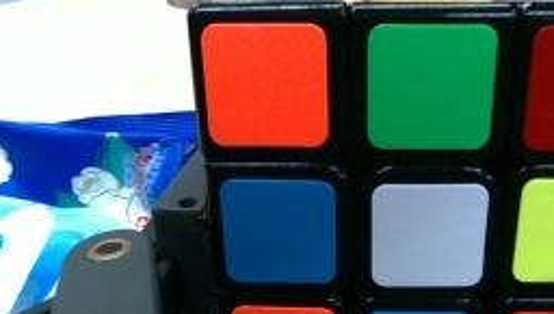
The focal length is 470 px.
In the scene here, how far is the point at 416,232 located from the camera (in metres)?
0.069

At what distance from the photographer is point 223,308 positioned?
0.079 m

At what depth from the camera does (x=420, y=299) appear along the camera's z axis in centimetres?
7.2

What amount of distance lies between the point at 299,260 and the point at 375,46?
3.5 cm

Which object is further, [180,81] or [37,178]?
[180,81]

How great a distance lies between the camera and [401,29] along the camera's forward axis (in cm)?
6.1

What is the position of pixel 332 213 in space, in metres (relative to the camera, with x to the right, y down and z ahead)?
(0.008, 0.008, 0.071)

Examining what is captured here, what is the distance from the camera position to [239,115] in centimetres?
7.0

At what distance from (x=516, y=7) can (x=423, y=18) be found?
0.041ft

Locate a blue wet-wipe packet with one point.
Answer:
(22, 195)

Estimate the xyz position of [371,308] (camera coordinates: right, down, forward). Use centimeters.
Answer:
(1.5, 2.4, 7.4)

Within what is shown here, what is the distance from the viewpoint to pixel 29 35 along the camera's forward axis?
39.6 cm

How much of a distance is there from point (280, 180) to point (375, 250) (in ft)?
0.060

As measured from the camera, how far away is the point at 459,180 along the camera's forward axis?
65mm

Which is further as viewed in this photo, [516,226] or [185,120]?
[185,120]

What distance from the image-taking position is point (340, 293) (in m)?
0.075

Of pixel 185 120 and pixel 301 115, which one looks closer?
pixel 301 115
